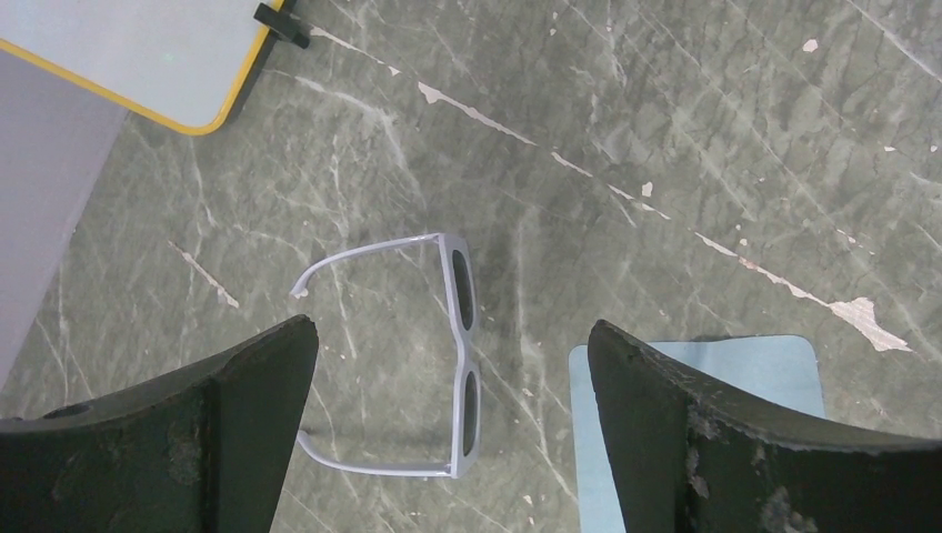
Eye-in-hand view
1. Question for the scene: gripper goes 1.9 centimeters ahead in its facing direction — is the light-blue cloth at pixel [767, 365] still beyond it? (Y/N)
Y
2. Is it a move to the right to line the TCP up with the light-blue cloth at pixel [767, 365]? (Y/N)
Y
